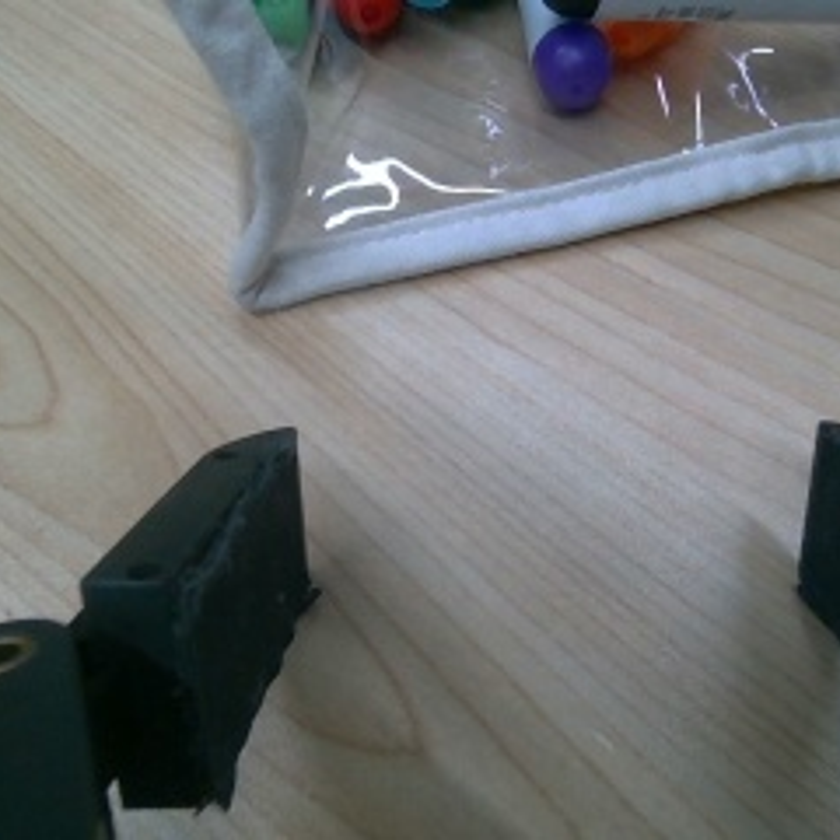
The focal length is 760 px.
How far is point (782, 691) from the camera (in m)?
0.098
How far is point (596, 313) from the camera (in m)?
0.129
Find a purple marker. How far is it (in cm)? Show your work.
Location: (568, 43)
Edges: (534, 60), (602, 43)
Apparent size = √((602 - 534)² + (60 - 43)²) = 70 px
True size ≈ 1.3 cm
Distance from the camera = focal length · true size / apparent size = 760 · 1.3 / 70 = 14.1 cm
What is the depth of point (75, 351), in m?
0.125
